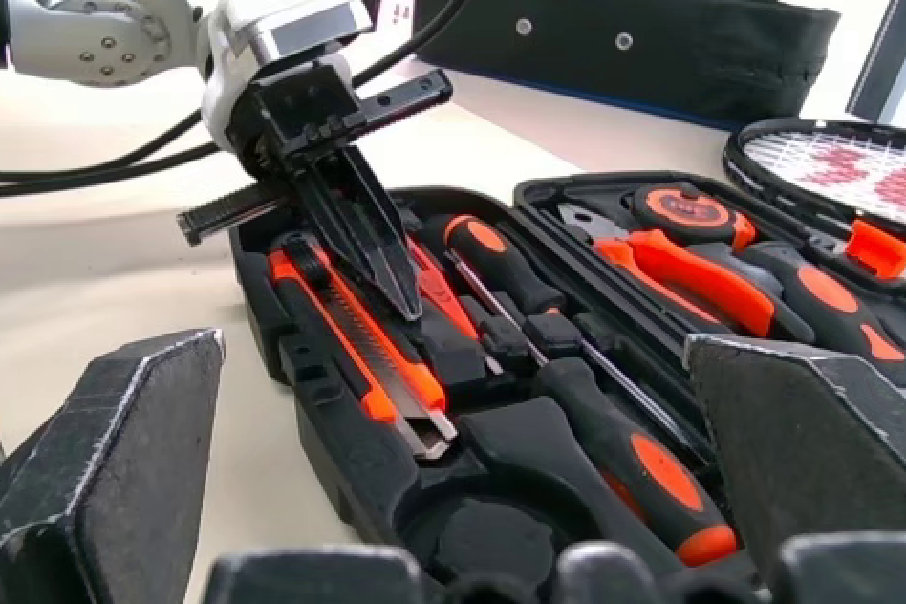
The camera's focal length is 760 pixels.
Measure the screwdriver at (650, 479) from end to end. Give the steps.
Actual size ~ 8.8 cm
Edges: (543, 366), (723, 556)
Size in pixels = sqrt((723 - 543)**2 + (556 - 366)**2) = 262 px
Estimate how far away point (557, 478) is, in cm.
22.8
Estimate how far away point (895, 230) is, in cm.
41.2
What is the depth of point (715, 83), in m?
0.584
